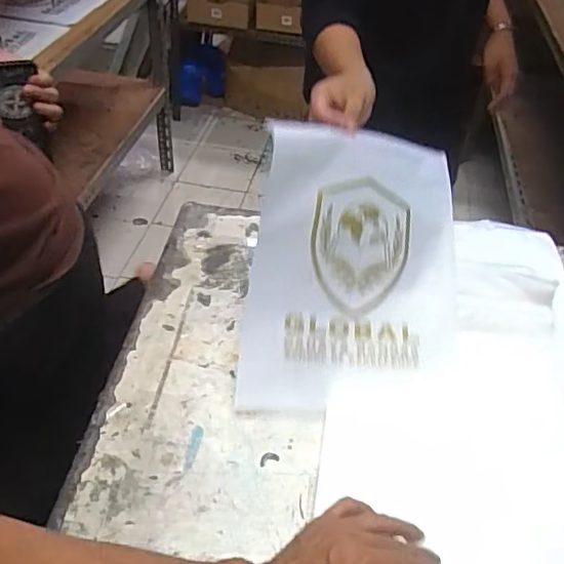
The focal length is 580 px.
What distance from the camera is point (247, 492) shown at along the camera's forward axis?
0.587 meters

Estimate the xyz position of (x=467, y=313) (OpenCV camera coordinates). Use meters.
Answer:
(0.236, 0.040, 0.738)

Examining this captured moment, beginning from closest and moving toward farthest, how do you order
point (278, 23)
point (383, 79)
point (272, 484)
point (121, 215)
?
point (272, 484)
point (383, 79)
point (121, 215)
point (278, 23)

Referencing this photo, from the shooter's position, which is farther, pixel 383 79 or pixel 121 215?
pixel 121 215

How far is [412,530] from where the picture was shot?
48.4cm

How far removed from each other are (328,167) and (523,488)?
414 mm

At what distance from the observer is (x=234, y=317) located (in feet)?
2.504

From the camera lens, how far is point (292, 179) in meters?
0.687

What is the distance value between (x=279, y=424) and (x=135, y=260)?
4.968ft

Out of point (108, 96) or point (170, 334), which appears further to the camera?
point (108, 96)

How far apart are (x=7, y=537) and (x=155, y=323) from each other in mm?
399

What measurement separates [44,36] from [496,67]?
1078 millimetres

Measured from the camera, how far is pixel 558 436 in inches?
25.52

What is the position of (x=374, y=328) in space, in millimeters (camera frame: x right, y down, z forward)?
(112, 56, 698)

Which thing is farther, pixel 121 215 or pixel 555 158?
pixel 121 215

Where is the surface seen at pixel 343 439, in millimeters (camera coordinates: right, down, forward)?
(67, 173, 635)

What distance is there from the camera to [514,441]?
64.0 centimetres

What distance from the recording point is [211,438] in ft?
2.073

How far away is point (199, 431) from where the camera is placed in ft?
2.091

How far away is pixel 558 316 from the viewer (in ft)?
2.422

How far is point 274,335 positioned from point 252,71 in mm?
2176

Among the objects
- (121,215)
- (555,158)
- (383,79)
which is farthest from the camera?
(121,215)

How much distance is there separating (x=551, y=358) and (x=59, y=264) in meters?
0.583
